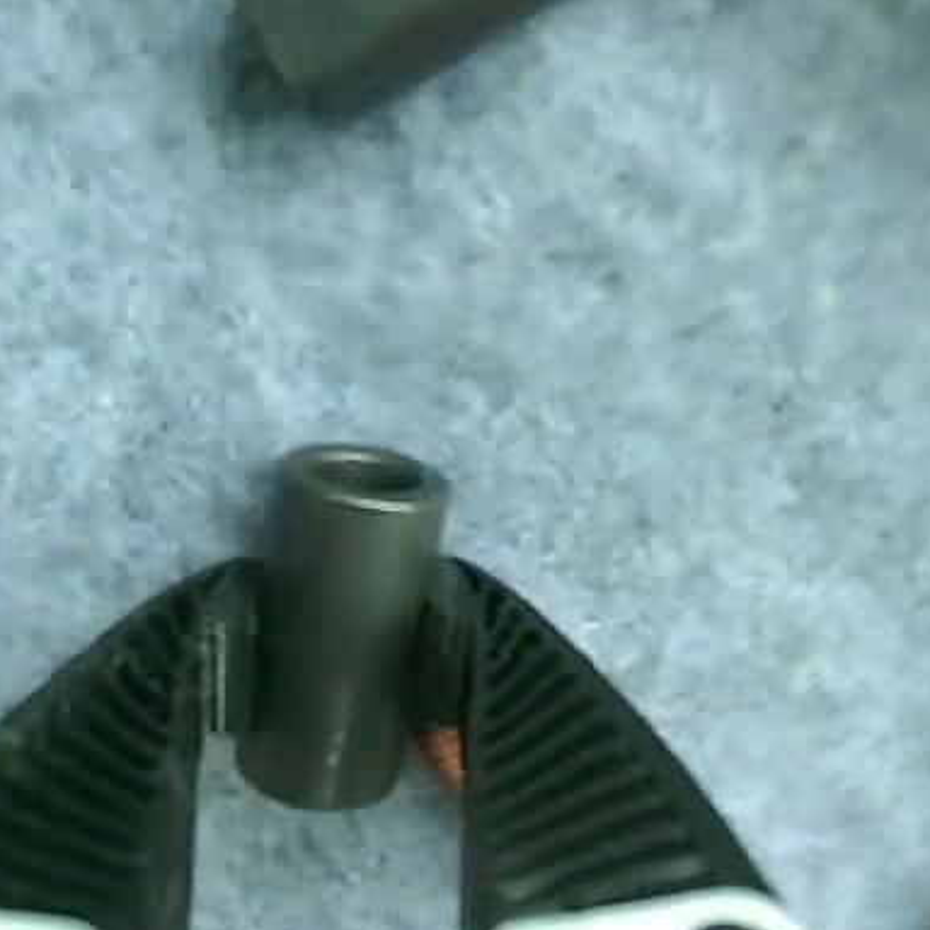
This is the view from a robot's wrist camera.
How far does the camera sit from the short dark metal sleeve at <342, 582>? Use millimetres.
105
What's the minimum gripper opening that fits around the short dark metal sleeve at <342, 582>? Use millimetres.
16
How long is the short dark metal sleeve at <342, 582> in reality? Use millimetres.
37
